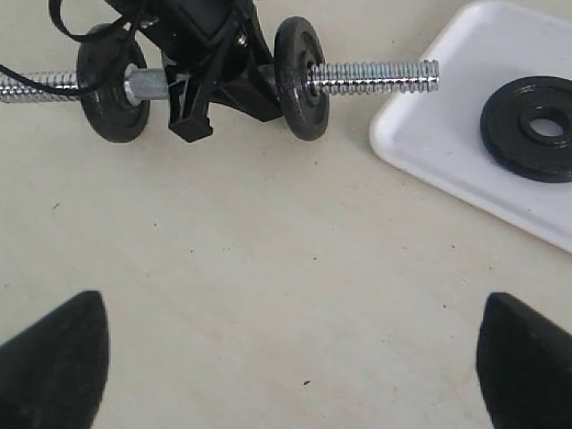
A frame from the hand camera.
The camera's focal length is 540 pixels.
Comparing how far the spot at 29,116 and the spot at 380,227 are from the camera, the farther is the spot at 29,116.
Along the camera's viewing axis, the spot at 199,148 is 45.1 cm out.
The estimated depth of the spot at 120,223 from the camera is 42.4 cm.
